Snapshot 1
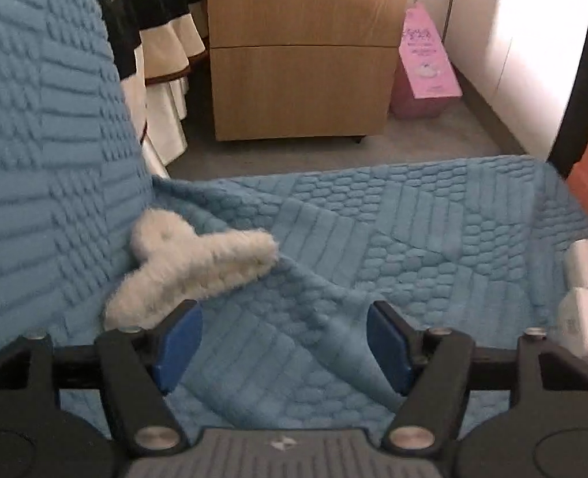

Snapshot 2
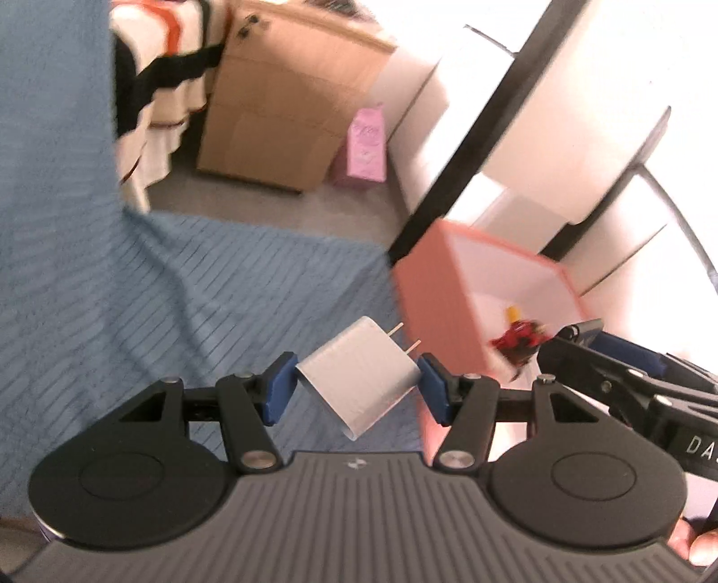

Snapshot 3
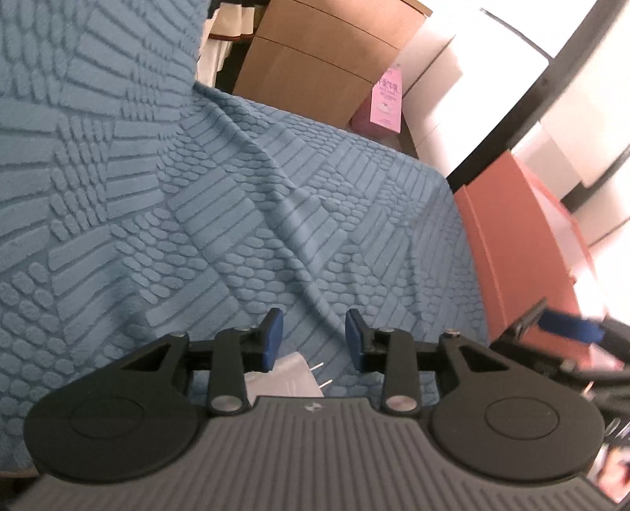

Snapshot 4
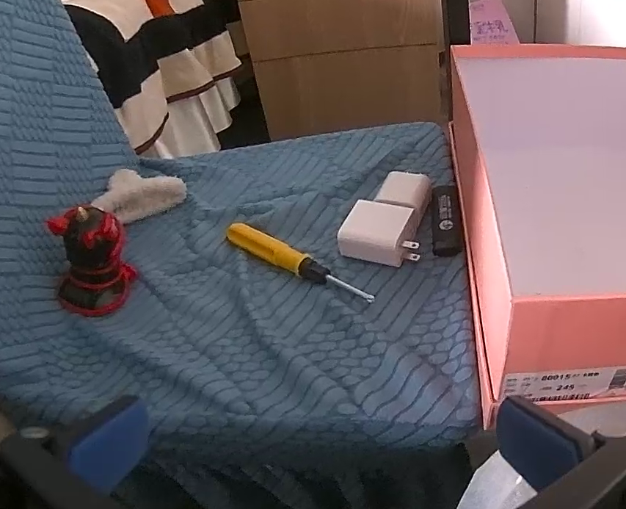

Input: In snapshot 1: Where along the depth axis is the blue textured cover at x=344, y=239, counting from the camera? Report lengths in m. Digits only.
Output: 0.304
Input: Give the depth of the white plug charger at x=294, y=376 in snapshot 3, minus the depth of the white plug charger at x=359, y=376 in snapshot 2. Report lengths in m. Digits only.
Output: 0.025
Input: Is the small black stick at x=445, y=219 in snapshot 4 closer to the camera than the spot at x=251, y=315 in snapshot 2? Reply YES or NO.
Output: NO
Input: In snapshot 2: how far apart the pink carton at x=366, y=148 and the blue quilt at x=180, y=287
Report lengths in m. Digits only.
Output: 1.029
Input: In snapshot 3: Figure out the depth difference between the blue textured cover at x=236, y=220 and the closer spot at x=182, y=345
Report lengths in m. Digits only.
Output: 0.138
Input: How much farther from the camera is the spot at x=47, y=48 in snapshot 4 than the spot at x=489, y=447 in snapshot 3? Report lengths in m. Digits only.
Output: 0.452
